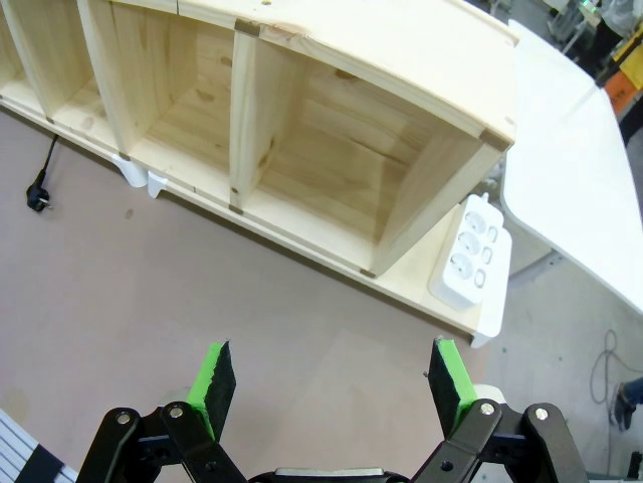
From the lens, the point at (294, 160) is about 19.9 inches away.
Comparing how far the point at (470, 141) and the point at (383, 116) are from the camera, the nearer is the point at (470, 141).
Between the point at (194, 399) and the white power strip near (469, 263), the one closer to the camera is the point at (194, 399).
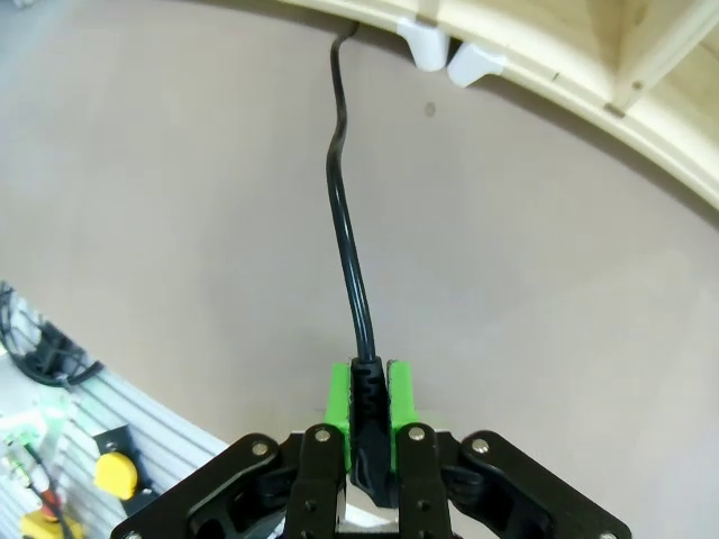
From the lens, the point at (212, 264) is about 13.5 inches away.
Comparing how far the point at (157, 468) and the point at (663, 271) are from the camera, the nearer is the point at (663, 271).
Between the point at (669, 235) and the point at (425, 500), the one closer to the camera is the point at (425, 500).
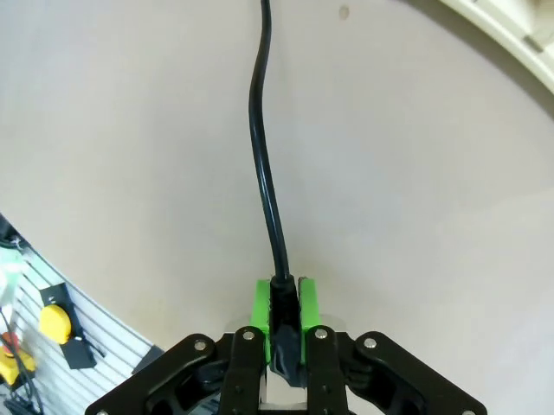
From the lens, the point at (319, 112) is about 9.8 inches away.
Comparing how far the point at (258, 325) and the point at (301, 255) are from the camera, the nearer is the point at (258, 325).
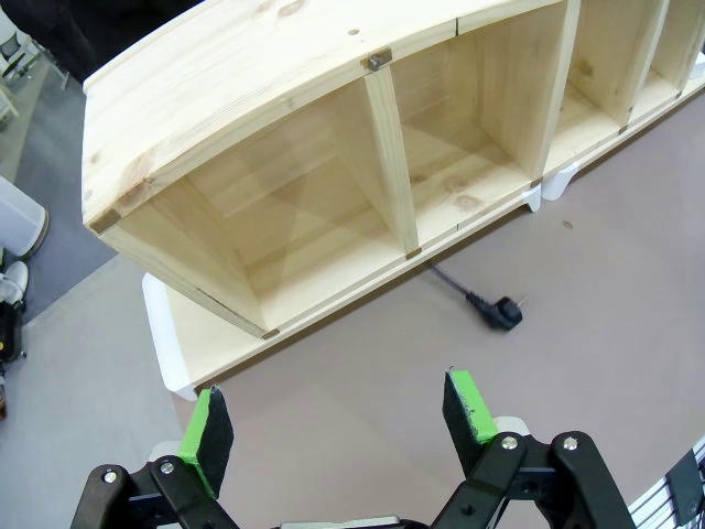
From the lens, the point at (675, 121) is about 20.1 inches away.
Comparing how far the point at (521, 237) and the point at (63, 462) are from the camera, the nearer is the point at (521, 237).
